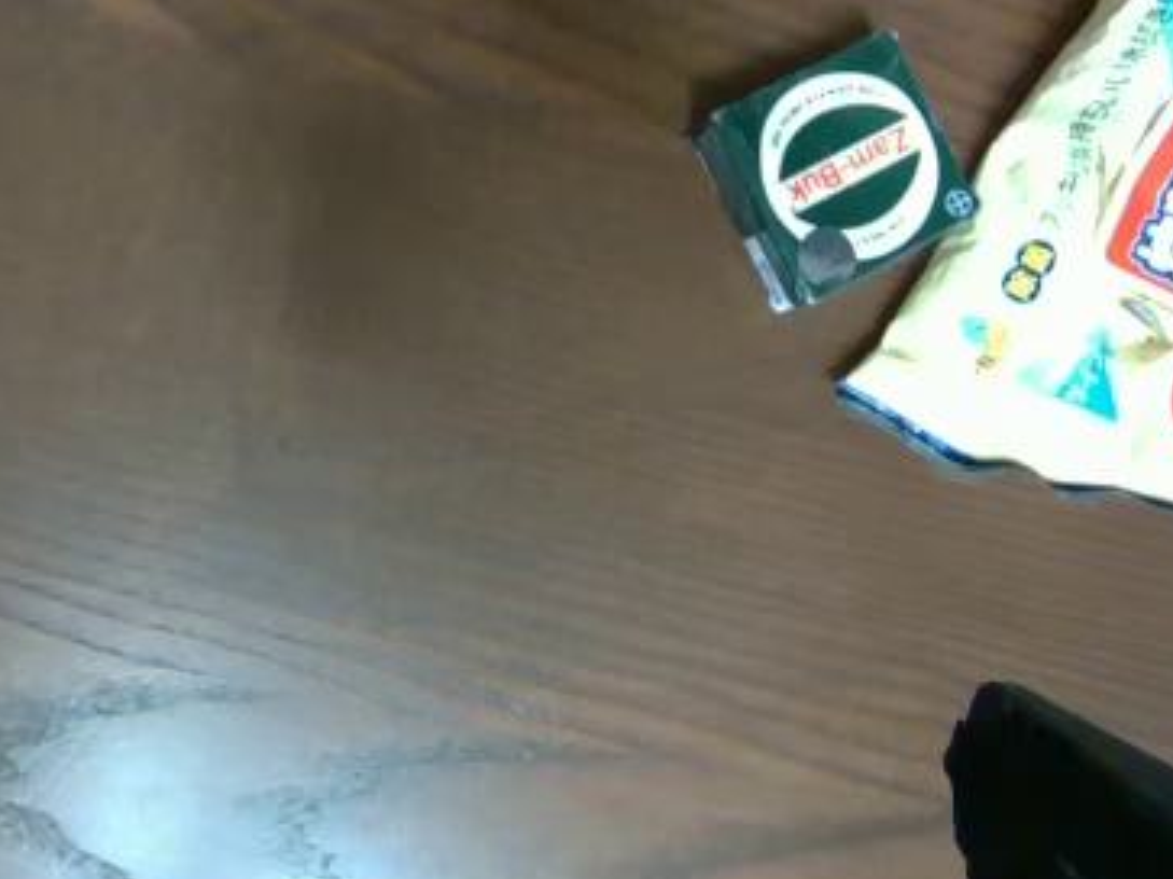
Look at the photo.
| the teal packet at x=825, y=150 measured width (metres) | 0.065 |
